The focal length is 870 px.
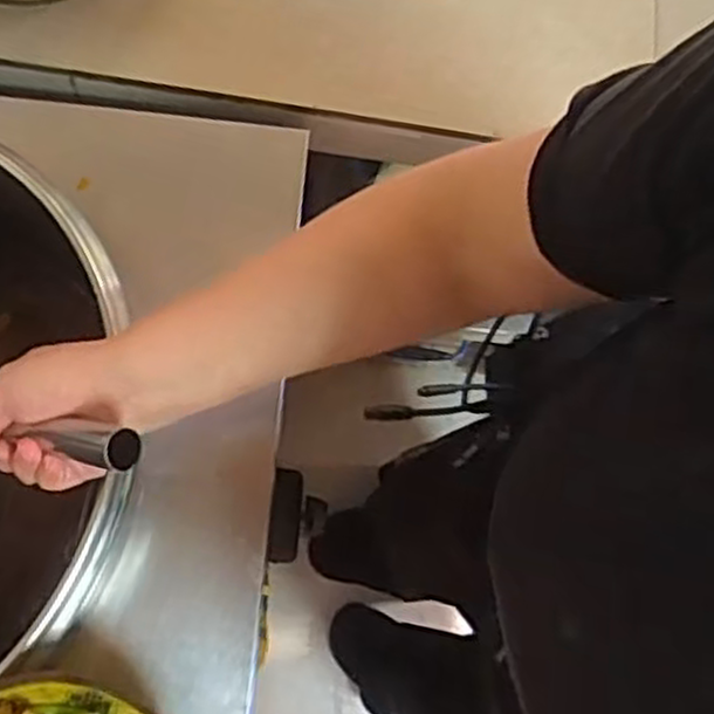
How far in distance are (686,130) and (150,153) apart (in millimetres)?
479

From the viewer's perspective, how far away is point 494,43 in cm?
76.8

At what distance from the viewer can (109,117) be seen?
67.5 centimetres

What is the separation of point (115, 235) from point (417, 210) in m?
0.328

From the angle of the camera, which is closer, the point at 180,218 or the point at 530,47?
the point at 180,218

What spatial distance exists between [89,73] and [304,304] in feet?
1.207

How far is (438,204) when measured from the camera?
1.487 feet

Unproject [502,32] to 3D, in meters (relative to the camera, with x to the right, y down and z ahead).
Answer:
(0.130, -0.292, 0.771)

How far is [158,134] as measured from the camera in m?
0.678

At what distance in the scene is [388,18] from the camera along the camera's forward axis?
2.487 feet

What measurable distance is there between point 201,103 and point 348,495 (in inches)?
35.54

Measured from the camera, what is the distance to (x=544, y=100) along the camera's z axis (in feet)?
2.468

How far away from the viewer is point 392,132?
751 millimetres

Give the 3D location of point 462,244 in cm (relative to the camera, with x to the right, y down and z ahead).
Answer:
(5.2, -5.9, 44.9)

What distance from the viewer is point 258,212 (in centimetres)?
71.4

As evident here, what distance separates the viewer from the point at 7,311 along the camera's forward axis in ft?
2.885

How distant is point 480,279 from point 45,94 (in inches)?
18.75

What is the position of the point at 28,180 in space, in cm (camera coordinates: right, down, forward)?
(-24.0, -12.8, 60.2)

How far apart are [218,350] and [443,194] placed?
0.152m
